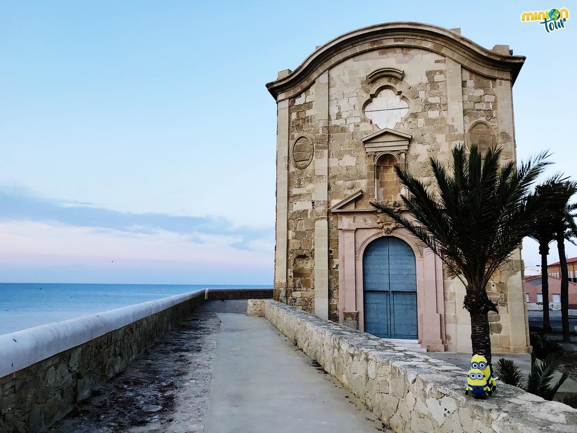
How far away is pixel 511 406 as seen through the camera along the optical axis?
250cm

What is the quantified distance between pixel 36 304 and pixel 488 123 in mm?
87162

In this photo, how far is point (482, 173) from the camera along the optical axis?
6.84 m

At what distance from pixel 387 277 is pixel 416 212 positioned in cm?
533

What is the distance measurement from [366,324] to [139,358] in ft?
25.8

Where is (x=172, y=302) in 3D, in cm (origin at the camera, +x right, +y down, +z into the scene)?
(-273, 201, 980)

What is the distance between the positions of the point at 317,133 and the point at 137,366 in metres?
9.76

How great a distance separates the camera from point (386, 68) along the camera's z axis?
13367 mm

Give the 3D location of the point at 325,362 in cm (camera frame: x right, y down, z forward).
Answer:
(54, 213, 607)

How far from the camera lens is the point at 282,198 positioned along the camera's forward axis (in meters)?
14.1

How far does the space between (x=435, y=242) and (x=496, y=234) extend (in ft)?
5.89

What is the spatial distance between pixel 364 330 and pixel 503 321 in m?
3.94

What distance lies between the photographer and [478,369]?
8.75ft

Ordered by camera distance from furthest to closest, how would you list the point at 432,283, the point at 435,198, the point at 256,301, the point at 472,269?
the point at 256,301, the point at 432,283, the point at 435,198, the point at 472,269

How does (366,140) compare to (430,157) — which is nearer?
(430,157)

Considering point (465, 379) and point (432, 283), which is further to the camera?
point (432, 283)

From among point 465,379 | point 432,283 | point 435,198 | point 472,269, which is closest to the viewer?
point 465,379

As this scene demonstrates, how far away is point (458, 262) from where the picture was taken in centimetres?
720

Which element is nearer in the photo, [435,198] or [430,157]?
[430,157]

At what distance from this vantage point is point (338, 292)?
12883mm

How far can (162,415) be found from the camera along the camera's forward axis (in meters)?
4.03

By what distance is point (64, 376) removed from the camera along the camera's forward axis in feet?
12.0

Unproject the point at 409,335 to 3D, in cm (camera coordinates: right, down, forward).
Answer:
(354, 347, 1220)
